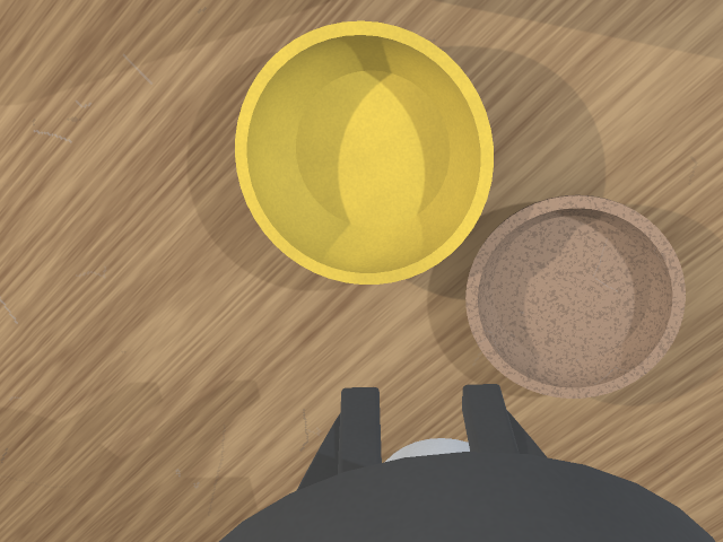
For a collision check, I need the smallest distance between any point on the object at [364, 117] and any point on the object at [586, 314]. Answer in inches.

0.3 inches

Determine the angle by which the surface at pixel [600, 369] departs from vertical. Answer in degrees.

29°

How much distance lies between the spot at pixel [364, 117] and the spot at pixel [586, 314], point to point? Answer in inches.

3.4 inches

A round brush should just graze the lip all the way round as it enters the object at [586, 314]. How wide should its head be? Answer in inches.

2.1 inches

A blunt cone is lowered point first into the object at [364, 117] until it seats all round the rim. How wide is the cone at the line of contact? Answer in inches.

2.5 inches

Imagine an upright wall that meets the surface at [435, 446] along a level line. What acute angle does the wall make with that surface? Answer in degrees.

0°

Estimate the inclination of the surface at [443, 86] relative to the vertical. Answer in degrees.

32°

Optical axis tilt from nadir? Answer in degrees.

20°

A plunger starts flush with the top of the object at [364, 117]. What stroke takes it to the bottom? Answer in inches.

0.6 inches

